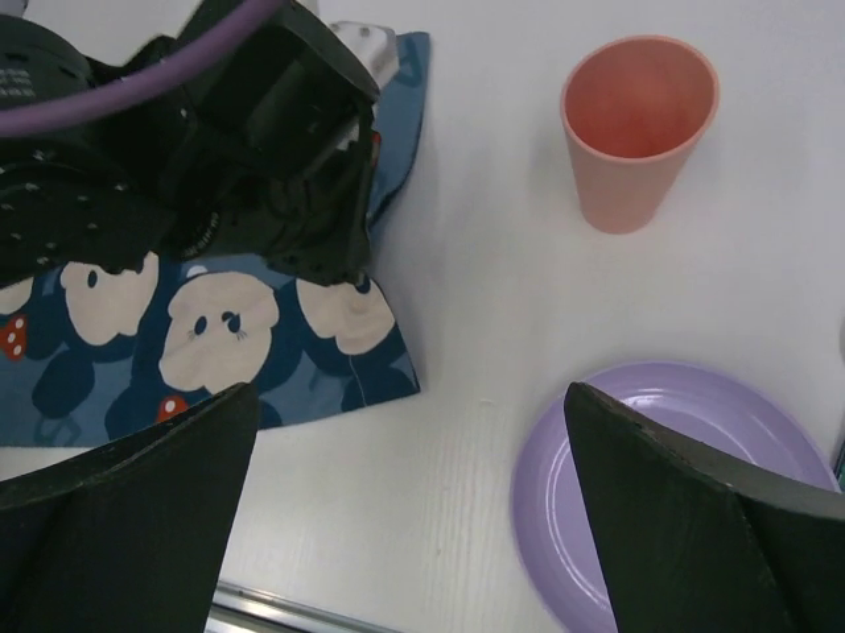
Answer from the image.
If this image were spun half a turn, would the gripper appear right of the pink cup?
yes
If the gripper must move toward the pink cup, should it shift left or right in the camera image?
right
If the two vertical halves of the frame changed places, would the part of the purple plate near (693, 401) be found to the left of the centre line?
yes
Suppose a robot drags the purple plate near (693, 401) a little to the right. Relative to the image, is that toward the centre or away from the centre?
away from the centre
